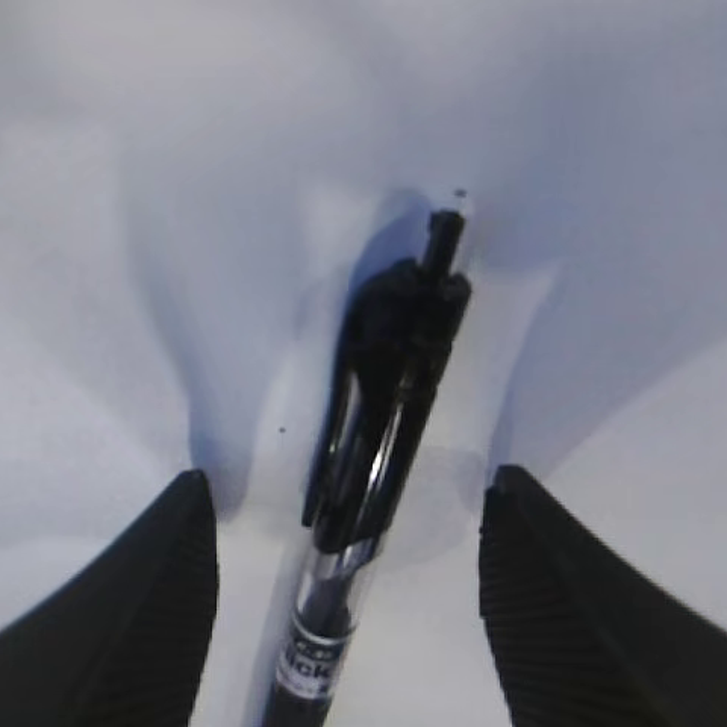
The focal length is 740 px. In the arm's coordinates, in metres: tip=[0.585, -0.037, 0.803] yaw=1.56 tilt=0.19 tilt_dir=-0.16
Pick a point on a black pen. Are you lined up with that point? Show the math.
Black pen: pixel (373, 455)
Spot straight below the gripper: (344, 490)
Offset right in the image ≈ 0.004 m
Offset up in the image ≈ 0.011 m
Image right, in the arm's axes = (cos(yaw), sin(yaw)) = (cos(1.56), sin(1.56)) = (0.011, 1.000)
Image up, in the arm's axes = (-sin(yaw), cos(yaw)) = (-1.000, 0.011)
Move = offset right × image right + offset up × image up = 0.004 × (0.011, 1.000) + 0.011 × (-1.000, 0.011) = (-0.011, 0.004) m
Target = tip + move = (0.585, -0.037) + (-0.011, 0.004) = (0.574, -0.033) m
Length of the move = √((-0.011)² + 0.004²) = 0.012 m
Lined up (within 0.02 m)? 0.012 < 0.02, so yes
